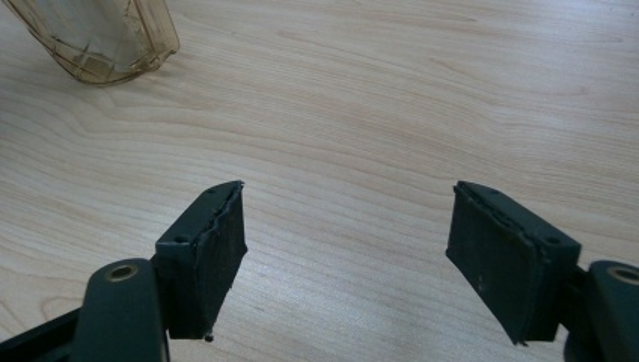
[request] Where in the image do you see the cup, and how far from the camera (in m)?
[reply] (x=97, y=36), 0.205 m
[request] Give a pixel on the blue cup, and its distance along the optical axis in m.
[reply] I don't see a blue cup.
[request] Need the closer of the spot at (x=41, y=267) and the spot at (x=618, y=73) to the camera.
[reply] Should be the spot at (x=41, y=267).
